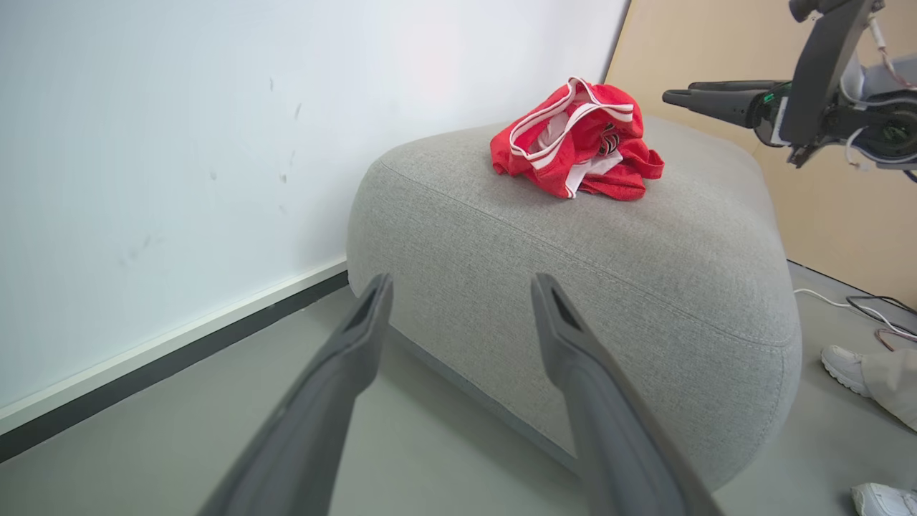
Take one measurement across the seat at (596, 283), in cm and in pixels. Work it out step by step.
Actual size: about 52.1 cm
Endpoints: (348, 223), (801, 333)
Size in the image = sqrt((801 - 348)^2 + (333 - 223)^2) = 466 px
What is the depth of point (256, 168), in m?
0.46
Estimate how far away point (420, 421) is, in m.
0.51
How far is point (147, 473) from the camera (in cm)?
37.8
